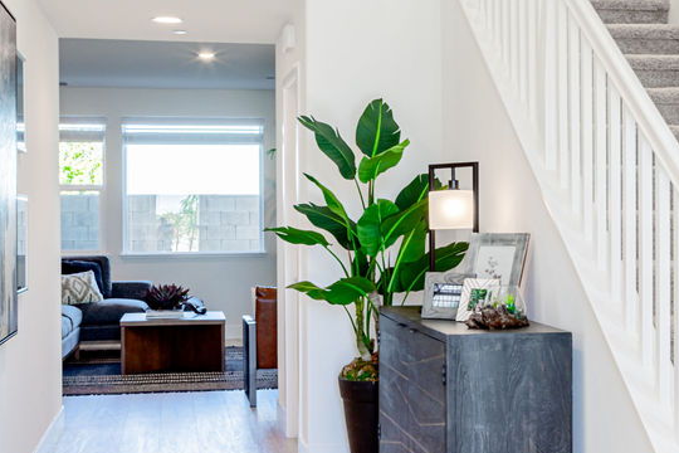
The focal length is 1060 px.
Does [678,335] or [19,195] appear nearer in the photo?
[678,335]

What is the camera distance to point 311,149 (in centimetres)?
543

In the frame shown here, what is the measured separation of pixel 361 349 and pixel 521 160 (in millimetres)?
1449

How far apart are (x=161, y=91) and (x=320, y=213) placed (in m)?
7.10

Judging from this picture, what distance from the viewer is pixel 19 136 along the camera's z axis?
15.1ft

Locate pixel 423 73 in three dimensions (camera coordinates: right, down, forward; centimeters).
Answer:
(43, -78, 539)

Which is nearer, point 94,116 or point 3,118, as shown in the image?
point 3,118

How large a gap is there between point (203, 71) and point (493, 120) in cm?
652

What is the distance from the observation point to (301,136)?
5.59 metres

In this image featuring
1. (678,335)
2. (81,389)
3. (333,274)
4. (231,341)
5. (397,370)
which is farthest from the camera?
(231,341)

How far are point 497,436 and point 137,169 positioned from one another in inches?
346

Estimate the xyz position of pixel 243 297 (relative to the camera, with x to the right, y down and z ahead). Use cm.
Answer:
(-105, 78, 1180)

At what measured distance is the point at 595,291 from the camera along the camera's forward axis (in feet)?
11.0

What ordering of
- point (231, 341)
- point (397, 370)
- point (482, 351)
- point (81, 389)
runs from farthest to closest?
point (231, 341)
point (81, 389)
point (397, 370)
point (482, 351)

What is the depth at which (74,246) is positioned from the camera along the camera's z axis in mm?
11615

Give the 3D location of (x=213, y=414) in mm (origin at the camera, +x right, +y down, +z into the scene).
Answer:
(-825, 1235, 7063)

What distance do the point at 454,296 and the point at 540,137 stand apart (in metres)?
0.67

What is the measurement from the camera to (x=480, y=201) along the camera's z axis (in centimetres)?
470

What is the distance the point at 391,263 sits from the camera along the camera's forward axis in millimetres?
5300

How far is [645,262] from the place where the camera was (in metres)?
3.03

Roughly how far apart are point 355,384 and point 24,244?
5.18 ft

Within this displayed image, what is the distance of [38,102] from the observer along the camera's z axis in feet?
18.1

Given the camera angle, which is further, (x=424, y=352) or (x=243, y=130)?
(x=243, y=130)
